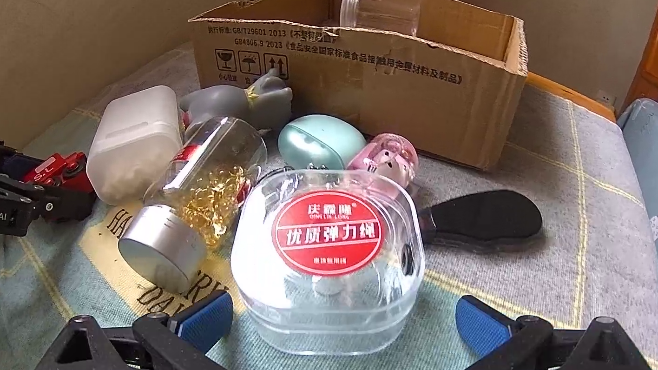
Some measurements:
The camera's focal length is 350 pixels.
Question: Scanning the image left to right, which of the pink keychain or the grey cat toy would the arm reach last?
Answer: the pink keychain

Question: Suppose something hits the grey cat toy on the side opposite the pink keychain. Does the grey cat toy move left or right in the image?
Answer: right

